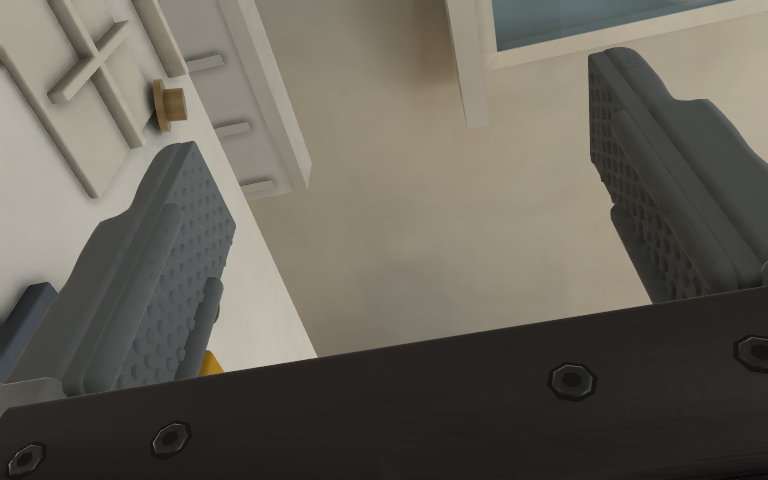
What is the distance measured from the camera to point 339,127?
6.406 ft

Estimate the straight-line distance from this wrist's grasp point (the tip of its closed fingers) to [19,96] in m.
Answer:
0.320

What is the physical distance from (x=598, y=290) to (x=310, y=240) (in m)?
1.156

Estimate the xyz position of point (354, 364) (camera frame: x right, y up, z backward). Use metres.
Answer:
(-0.003, -0.014, -0.069)

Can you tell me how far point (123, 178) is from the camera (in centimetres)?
46.8

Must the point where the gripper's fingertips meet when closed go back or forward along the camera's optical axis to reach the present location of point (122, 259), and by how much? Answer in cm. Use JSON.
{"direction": "back", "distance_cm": 3.6}

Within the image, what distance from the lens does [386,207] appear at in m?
2.153

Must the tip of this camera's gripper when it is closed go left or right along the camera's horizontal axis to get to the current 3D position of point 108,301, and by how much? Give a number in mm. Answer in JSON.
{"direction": "left", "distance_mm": 51}

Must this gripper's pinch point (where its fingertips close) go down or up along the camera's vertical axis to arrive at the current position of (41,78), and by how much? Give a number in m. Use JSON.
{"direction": "up", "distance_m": 0.078}

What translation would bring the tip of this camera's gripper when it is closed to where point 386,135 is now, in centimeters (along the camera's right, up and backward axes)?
(0.5, 31.7, -182.0)

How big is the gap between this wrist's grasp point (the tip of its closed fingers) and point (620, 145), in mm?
57

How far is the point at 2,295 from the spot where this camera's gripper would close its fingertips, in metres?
0.280

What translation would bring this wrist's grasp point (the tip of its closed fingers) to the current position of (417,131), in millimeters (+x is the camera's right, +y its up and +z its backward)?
(106, 328, -1811)

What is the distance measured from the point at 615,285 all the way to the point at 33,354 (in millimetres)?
2500

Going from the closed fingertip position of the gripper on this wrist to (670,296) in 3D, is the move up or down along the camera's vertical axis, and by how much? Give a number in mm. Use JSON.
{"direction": "down", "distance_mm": 33}

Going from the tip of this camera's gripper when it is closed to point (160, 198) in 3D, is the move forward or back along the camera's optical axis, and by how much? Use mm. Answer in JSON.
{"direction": "back", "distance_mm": 21}

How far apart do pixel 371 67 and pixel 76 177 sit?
1.503 metres

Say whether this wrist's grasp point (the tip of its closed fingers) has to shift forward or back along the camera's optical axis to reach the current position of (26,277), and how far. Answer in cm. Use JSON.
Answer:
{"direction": "forward", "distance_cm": 19.7}

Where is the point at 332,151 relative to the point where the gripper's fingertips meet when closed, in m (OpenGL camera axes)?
(-0.173, 0.270, -1.856)

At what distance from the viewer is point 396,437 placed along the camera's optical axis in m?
0.060
